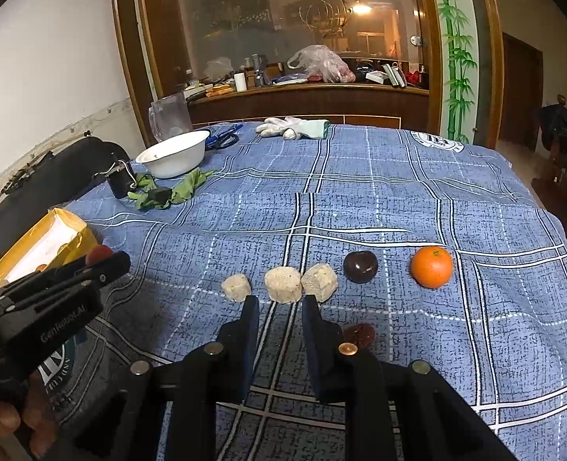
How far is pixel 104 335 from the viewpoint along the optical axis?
0.153m

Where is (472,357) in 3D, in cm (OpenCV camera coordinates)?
(12.9, 8.4, 11.0)

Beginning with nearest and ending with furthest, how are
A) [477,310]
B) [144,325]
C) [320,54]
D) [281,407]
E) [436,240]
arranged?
1. [281,407]
2. [477,310]
3. [144,325]
4. [436,240]
5. [320,54]

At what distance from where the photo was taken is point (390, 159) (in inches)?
14.10

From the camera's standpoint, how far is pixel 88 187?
3.009 feet

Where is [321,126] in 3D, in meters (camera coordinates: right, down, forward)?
(0.079, -0.217, 0.469)

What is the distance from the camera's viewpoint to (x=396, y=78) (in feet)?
2.005

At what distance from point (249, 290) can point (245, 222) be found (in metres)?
0.100

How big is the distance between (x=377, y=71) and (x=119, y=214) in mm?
917

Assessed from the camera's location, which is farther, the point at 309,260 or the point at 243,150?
the point at 243,150

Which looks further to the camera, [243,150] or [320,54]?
[320,54]

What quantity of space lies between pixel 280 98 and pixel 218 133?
0.351m

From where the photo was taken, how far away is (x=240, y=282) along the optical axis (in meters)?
0.181

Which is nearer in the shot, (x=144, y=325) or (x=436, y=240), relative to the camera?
(x=144, y=325)

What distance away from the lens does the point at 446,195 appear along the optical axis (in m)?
0.232

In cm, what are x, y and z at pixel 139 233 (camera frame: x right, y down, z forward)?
(-17.0, 0.1, 25.2)

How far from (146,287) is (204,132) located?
0.350 metres

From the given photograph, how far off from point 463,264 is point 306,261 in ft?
0.459

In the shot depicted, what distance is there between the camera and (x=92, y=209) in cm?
36.2

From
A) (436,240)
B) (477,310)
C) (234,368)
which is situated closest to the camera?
(234,368)

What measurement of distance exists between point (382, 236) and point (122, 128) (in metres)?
1.685

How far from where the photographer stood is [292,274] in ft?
0.600

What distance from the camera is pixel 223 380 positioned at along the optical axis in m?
0.065
